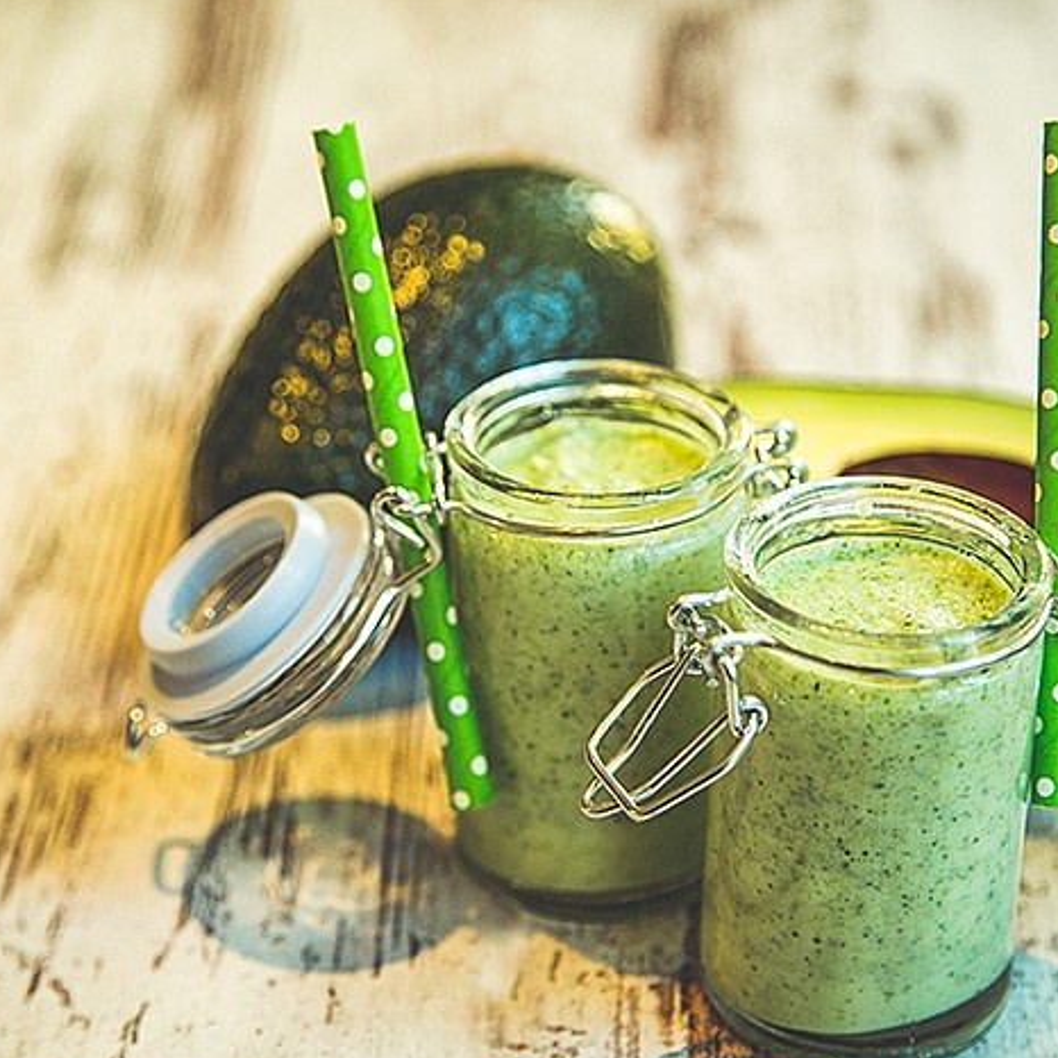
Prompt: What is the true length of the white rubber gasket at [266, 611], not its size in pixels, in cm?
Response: It's 4.3 centimetres long.

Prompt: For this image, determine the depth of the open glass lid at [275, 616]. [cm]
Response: It's 47.6 centimetres away.

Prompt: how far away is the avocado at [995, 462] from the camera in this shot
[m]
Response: I'd estimate 0.543 metres.

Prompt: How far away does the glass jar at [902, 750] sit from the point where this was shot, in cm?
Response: It's 43.2 centimetres away.

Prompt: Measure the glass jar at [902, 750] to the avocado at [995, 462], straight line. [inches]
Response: The distance is about 4.9 inches.

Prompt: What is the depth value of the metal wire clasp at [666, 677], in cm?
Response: Depth: 46.9 centimetres.

